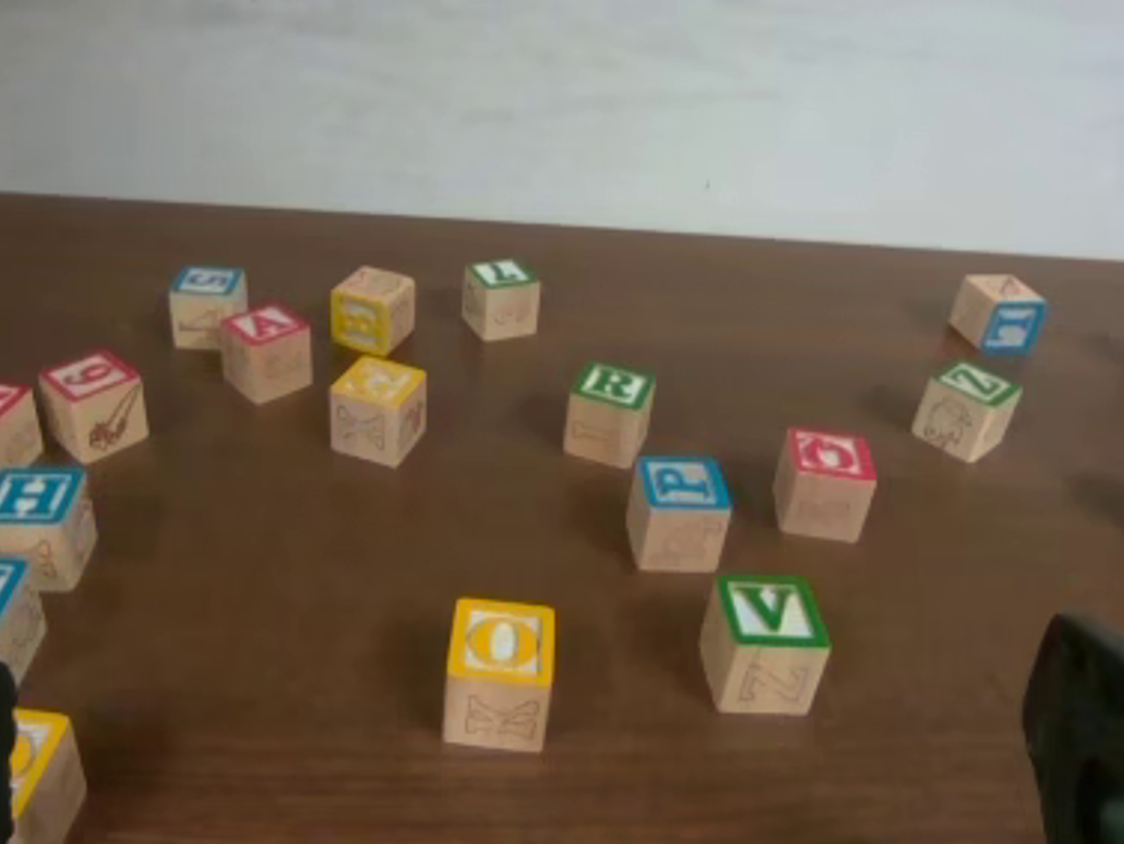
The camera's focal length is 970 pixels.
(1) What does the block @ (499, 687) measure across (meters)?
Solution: Looks like 0.031 meters.
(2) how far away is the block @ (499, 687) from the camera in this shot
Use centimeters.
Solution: 27.9 centimeters or so.
